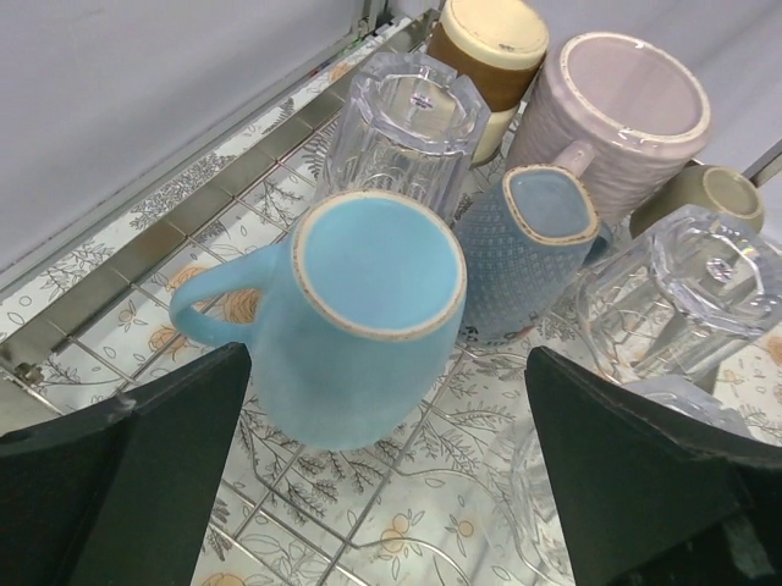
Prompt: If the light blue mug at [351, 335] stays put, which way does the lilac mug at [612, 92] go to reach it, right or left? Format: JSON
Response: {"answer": "left"}

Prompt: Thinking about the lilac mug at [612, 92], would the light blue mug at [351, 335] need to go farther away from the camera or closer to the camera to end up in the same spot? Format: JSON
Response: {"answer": "farther"}

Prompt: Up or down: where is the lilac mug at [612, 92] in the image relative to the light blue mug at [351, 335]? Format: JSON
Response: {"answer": "up"}

